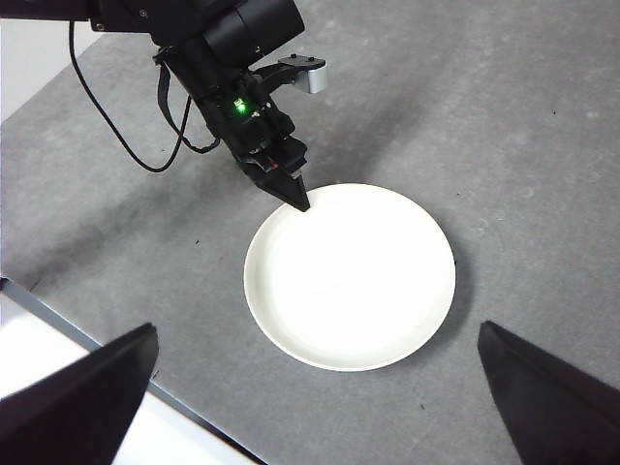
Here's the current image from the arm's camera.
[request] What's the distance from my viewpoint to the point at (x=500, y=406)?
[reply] 4.3 in
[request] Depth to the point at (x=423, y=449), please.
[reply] 14.6 in
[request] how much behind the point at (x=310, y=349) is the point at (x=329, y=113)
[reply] 7.1 in
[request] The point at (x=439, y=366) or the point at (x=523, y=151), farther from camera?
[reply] The point at (x=523, y=151)
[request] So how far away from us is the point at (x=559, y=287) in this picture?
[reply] 16.6 in
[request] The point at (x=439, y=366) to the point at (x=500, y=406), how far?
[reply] 12.3 in
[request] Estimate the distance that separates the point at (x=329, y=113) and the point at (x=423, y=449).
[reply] 16.6 in
